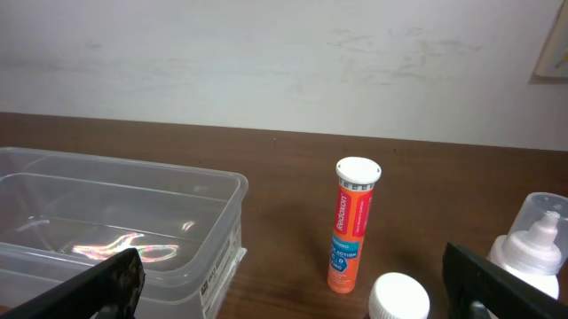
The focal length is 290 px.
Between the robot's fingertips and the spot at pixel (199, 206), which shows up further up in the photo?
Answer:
The spot at pixel (199, 206) is further up in the photo.
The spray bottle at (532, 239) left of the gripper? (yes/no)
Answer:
no
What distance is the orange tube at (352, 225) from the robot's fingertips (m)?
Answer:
About 0.16 m.
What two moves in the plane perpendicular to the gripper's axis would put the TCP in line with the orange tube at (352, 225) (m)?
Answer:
Move 0.06 m right and 0.08 m down.
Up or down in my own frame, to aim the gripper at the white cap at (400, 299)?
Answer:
The gripper should go down.
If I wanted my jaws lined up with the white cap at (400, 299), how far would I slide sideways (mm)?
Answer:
Approximately 62 mm right.
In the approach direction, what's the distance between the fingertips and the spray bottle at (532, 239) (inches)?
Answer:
The spray bottle at (532, 239): 3 in.
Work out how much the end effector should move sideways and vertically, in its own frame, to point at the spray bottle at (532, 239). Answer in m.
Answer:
You'd move 0.16 m right and 0.05 m down.
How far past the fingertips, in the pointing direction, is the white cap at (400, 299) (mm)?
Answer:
About 34 mm along the axis.
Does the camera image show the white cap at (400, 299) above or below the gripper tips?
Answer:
The white cap at (400, 299) appears below the gripper tips in the camera image.
